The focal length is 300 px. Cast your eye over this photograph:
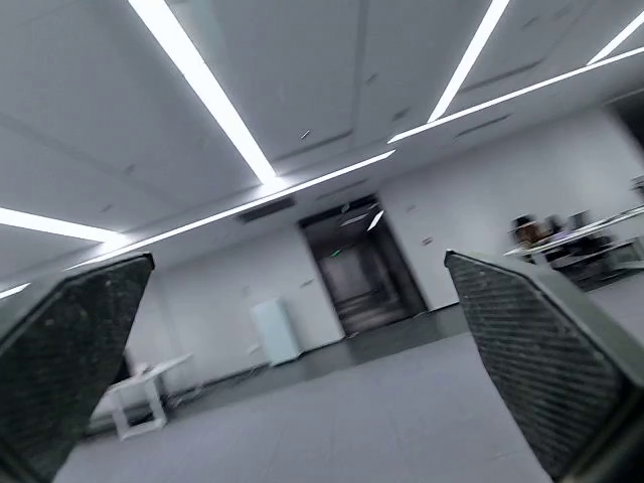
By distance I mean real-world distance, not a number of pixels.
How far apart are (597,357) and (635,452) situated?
0.55 inches

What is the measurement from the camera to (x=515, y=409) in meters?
0.069

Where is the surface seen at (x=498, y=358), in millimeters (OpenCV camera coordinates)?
(43, 26, 72)

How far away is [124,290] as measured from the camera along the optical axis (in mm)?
79

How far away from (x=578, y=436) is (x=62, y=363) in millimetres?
93

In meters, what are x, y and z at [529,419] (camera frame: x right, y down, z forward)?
(0.045, 0.035, 0.064)

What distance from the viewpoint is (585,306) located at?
5.5 centimetres

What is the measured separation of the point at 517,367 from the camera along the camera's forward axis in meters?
0.066

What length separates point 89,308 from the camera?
0.214 ft

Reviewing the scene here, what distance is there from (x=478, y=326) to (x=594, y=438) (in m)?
0.033

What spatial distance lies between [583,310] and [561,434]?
2.3 centimetres

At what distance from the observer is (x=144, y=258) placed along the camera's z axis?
90mm

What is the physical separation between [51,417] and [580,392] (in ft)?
0.299

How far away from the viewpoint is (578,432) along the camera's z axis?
5.1cm

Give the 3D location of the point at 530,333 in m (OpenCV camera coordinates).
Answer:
(0.043, 0.017, 0.061)

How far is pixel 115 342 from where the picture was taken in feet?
0.247

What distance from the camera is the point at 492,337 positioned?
7.4cm
